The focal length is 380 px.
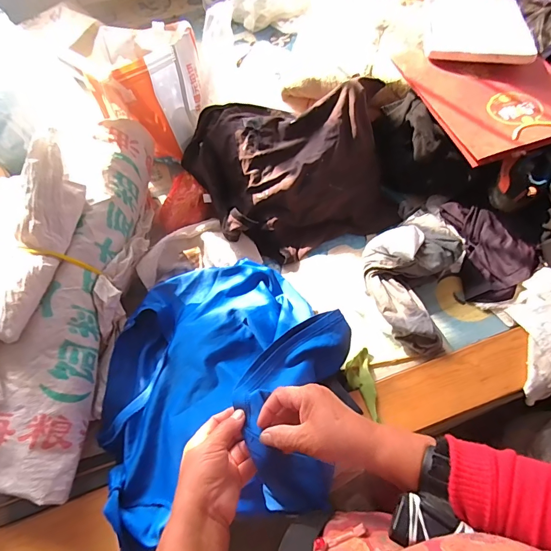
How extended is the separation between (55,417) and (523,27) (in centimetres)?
122.5

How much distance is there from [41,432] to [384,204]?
787 millimetres

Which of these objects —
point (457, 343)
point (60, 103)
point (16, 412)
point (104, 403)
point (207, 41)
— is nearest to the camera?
point (16, 412)

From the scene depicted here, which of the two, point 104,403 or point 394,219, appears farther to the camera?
point 394,219

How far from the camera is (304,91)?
0.96 m

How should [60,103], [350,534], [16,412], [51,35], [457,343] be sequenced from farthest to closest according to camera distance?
[51,35] → [60,103] → [457,343] → [16,412] → [350,534]

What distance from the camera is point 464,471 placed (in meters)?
0.32

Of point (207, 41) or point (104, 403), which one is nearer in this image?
point (104, 403)

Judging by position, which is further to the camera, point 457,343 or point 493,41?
point 493,41

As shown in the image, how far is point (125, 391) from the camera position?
2.125ft

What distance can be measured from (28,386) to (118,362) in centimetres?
13.6

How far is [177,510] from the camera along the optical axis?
35.3cm

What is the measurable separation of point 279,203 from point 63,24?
984 millimetres

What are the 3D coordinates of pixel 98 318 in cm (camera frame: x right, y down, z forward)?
(-30.1, 7.2, 64.5)

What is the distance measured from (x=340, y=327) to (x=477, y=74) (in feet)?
2.25

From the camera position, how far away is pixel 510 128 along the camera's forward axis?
74.2 centimetres

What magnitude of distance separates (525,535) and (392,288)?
446 mm

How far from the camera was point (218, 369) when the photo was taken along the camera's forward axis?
608 millimetres

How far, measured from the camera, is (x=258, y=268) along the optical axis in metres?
0.73

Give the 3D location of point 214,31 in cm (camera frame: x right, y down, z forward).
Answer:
(-13.6, -54.0, 84.1)

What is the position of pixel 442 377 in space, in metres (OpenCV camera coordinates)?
(0.286, 0.174, 0.649)

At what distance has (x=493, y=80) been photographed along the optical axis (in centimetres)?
83.1

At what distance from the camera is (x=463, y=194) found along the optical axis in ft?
2.72
